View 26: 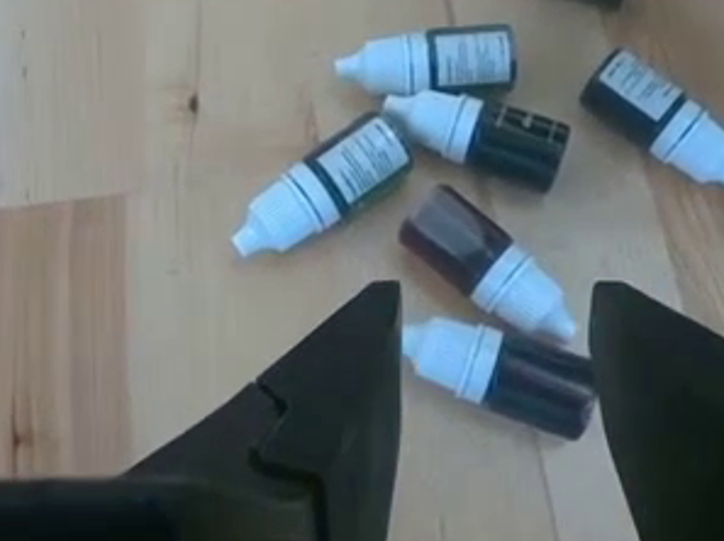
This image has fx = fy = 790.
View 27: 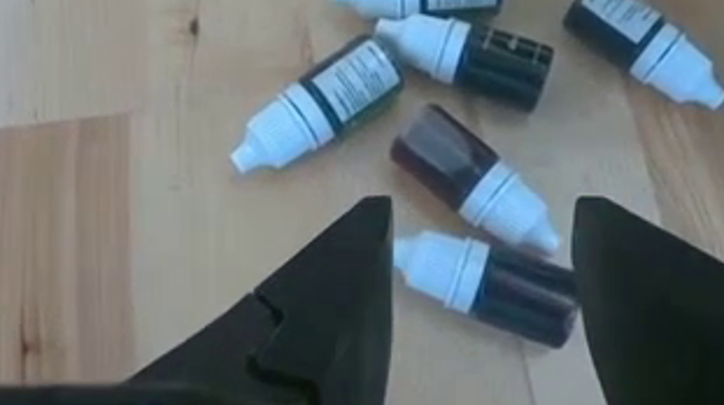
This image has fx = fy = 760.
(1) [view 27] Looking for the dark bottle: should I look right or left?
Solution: right
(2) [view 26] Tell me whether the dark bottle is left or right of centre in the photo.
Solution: right
